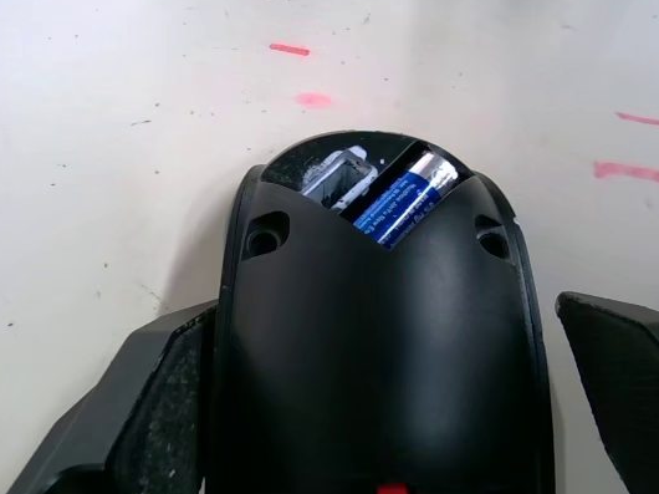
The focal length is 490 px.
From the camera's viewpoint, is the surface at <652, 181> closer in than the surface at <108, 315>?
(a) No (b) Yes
a
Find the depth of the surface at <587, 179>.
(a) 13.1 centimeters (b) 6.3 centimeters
a
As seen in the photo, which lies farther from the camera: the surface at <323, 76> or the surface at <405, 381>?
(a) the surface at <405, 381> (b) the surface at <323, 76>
b
